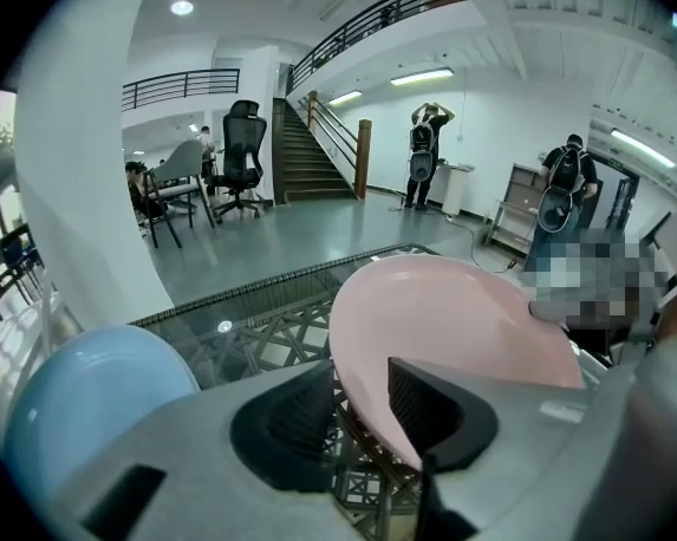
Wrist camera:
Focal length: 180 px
Okay, point (238, 139) versus point (287, 325): which one's closer to the camera?

point (287, 325)

Okay, point (475, 128) versus point (424, 378): which one's closer to the camera?

point (424, 378)

Okay, point (417, 143) versus point (407, 300): which one's closer to the camera?

point (407, 300)

Is point (366, 216) nearer than 4 m to the camera or not?

yes

